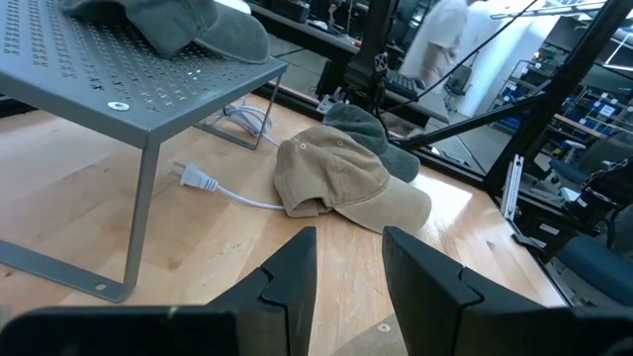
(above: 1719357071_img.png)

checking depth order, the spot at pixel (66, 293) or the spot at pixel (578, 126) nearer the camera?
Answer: Between the spot at pixel (66, 293) and the spot at pixel (578, 126), the one that comes first in depth is the spot at pixel (66, 293).
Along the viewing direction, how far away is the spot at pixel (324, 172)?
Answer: The distance from the camera to the spot at pixel (324, 172) is 0.38 m.
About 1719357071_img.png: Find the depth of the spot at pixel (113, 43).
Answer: From the lens, the spot at pixel (113, 43) is about 0.24 m away.
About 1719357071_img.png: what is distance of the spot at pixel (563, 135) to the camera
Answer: From where the picture was taken, the spot at pixel (563, 135) is about 3.99 m away.
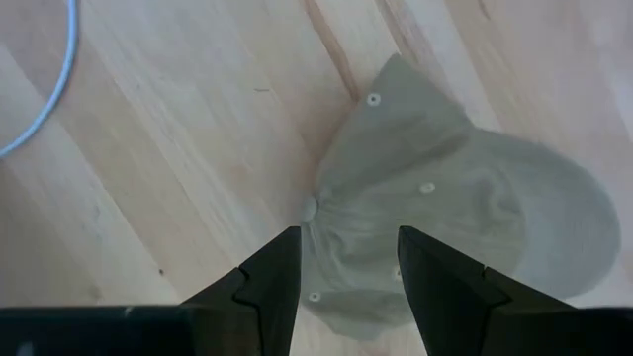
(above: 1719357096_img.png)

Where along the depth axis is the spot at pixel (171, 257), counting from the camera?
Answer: As far as I can tell, the spot at pixel (171, 257) is 0.25 m from the camera.
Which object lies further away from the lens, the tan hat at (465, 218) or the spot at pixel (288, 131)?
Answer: Seen from the camera, of the tan hat at (465, 218) and the spot at pixel (288, 131) the further one is the spot at pixel (288, 131).
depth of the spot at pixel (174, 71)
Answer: The spot at pixel (174, 71) appears at a camera distance of 0.23 m.
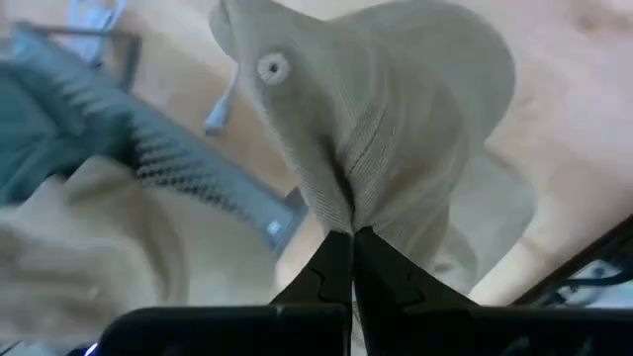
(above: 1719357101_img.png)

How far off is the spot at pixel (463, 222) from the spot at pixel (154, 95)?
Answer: The actual distance between the spot at pixel (154, 95) and the spot at pixel (463, 222) is close to 0.43 m.
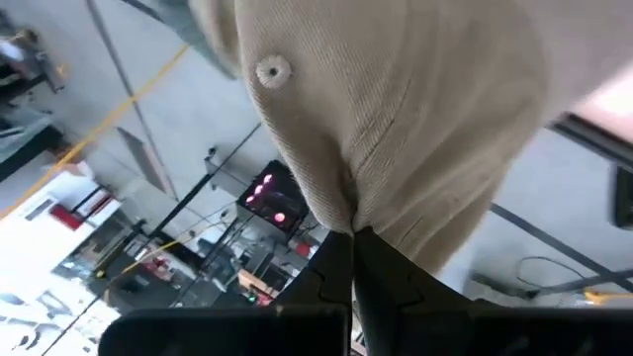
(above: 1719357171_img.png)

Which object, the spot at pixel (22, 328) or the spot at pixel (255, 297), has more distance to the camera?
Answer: Of the two, the spot at pixel (22, 328) and the spot at pixel (255, 297), the farther is the spot at pixel (22, 328).
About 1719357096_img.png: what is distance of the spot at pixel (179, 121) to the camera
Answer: In camera coordinates, the spot at pixel (179, 121) has a depth of 0.23 m.
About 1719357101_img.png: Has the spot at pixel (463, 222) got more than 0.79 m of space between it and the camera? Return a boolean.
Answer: false
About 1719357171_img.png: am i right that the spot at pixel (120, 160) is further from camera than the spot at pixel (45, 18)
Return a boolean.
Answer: true
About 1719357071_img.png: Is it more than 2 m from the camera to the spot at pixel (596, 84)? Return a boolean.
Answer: true
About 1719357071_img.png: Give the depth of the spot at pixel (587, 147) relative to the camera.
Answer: The distance from the camera to the spot at pixel (587, 147) is 3.80 m.
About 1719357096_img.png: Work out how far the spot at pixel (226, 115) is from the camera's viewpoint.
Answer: From where the picture was taken, the spot at pixel (226, 115) is about 0.23 m away.
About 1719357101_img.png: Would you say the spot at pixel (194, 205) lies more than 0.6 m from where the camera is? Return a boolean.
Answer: false
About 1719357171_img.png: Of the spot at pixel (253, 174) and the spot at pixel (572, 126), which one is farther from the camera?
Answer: Seen from the camera, of the spot at pixel (572, 126) and the spot at pixel (253, 174) the further one is the spot at pixel (253, 174).
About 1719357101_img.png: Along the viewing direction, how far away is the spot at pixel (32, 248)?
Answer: The spot at pixel (32, 248) appears at a camera distance of 0.23 m.
